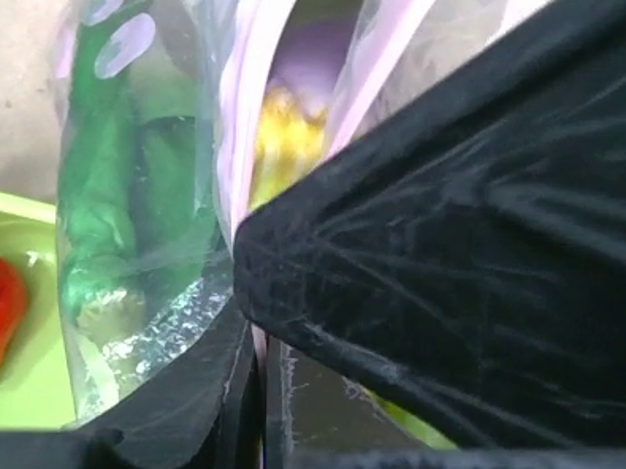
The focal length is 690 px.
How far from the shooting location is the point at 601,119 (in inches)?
2.02

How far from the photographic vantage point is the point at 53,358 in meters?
0.385

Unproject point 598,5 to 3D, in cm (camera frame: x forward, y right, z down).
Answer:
(4.7, 2.0, -1.6)

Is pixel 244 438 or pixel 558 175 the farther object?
pixel 244 438

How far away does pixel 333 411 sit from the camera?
8.8cm

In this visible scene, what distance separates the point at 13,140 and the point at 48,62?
4.9cm

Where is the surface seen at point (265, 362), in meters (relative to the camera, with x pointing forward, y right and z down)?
(0.107, -0.007, 0.019)

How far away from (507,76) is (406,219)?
20mm

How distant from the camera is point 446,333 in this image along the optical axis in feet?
0.228

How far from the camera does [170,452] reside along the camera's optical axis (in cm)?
7.0

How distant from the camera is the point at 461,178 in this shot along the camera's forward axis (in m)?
0.062

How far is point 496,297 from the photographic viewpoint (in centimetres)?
6.3

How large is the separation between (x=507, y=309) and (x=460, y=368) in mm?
10

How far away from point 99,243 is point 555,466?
0.150m

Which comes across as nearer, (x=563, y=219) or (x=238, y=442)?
(x=563, y=219)

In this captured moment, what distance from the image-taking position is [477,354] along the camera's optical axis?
0.219 ft

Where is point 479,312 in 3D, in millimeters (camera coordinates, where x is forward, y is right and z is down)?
(65, 16, 7)

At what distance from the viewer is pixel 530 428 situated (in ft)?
0.208
